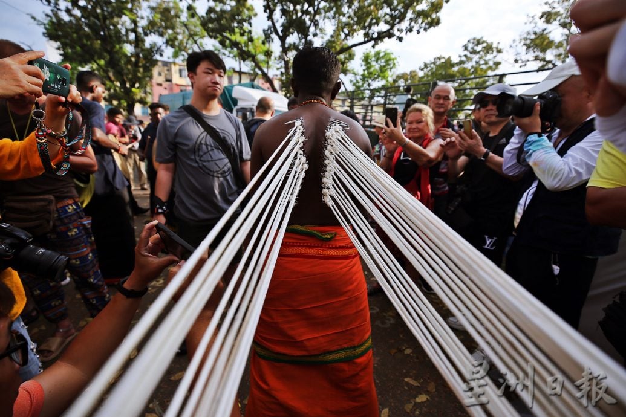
width of the smartphone @ (53, 77) in scene - 8.4cm
width across the dslr camera @ (528, 106) - 12.4cm
nearer of the dslr camera @ (528, 106) and the smartphone @ (53, 77) - The smartphone
3D distance between the smartphone @ (53, 77) and the white baseball cap @ (554, 78) - 157.5cm
